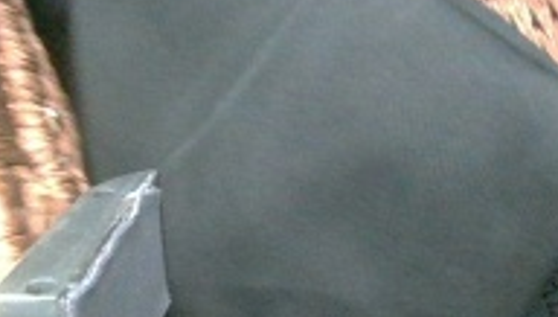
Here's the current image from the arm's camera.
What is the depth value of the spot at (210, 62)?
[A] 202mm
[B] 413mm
[A]
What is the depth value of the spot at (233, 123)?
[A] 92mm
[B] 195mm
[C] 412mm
[B]
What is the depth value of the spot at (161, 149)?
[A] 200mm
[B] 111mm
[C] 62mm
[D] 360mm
[A]
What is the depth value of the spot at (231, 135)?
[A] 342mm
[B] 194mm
[B]
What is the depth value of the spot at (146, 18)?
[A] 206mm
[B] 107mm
[A]
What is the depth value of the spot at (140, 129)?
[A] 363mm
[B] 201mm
[B]
